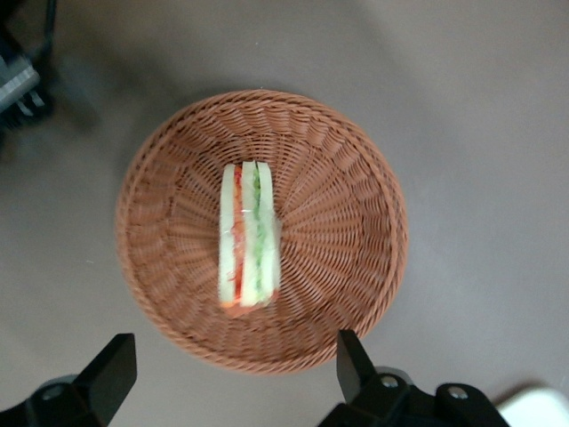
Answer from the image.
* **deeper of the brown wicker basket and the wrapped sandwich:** The brown wicker basket
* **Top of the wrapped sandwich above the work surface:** 13.1 centimetres
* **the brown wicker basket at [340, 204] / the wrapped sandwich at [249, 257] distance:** 12.9 centimetres
